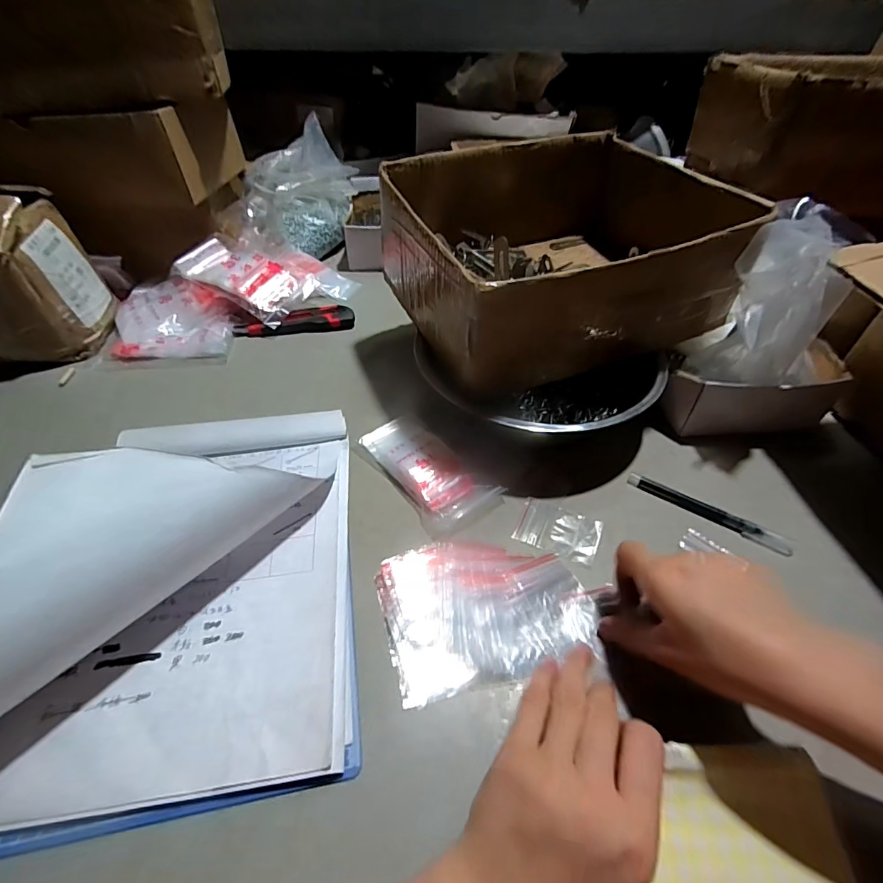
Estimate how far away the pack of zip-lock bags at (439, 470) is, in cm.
43.8
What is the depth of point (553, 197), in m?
0.416
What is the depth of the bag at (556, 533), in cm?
39.9
